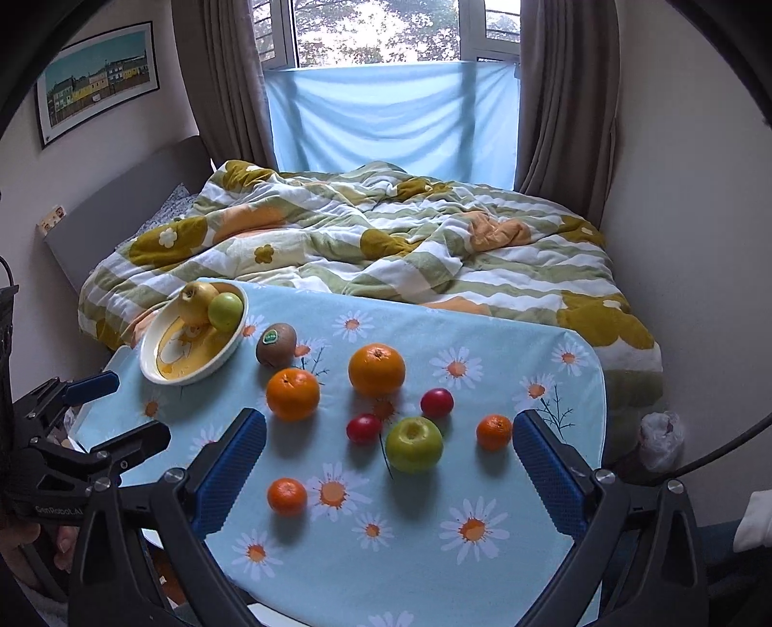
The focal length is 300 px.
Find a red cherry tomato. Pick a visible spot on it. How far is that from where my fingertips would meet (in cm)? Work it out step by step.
Where the fingertips would meet: at (389, 411), depth: about 12.9 cm
Red cherry tomato: at (438, 401), depth: about 28.2 cm
Forward = object depth - fingertip depth = 28.2 - 12.9 = 15.3 cm
Right of the fingertips: about 4.9 cm
Down from the fingertips: about 3.4 cm
Straight-line distance = sqrt(forward^2 + right^2 + down^2) = sqrt(15.3^2 + 4.9^2 + 3.4^2) = 16.4 cm
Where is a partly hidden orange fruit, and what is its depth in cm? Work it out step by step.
Position in the image: (376, 366)
Edges: (348, 370), (405, 370)
Apparent size = 405 - 348 = 57 px
Physical size: about 5.7 cm
Distance from the camera = focal length * physical size / apparent size = 300 * 5.7 / 57 = 30.0 cm
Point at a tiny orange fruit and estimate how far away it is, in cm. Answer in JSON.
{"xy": [494, 429], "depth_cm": 25.1}
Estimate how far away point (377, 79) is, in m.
1.057
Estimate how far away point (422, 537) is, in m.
0.212
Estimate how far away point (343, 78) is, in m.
1.072
